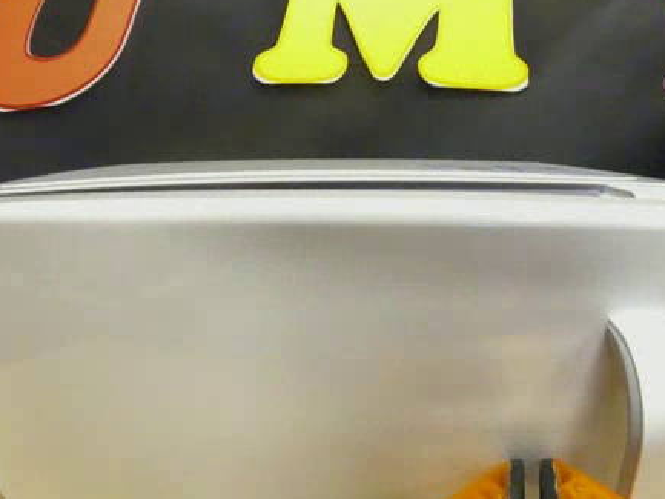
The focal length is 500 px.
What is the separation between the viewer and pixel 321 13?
0.56m

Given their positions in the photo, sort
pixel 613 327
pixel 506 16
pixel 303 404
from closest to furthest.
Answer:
pixel 613 327 < pixel 303 404 < pixel 506 16

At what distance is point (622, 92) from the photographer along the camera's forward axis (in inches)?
22.54

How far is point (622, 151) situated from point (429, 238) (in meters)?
0.61

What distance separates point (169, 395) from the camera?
0.479ft

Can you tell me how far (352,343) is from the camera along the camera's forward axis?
13.3cm

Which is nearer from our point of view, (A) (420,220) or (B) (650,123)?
(A) (420,220)

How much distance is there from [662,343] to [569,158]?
55.6cm

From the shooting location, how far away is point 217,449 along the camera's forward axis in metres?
0.15

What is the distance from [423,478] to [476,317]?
0.06 metres

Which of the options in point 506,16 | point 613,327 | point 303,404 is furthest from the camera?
point 506,16

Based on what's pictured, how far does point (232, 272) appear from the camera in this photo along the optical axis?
0.439ft

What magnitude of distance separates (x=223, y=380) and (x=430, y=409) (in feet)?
0.20

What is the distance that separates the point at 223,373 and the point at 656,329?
0.13m

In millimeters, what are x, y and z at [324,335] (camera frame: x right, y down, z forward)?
(-3, 26, 133)

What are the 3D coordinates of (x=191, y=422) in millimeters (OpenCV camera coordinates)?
(-51, 60, 147)

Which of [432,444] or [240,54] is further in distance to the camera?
[240,54]

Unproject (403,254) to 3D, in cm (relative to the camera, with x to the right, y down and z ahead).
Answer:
(1.8, 0.1, 12.6)

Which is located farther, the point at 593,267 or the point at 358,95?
the point at 358,95

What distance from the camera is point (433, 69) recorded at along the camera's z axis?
570 mm

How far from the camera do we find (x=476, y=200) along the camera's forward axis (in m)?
0.12

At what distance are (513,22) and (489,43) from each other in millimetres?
53

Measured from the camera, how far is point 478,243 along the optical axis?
123mm
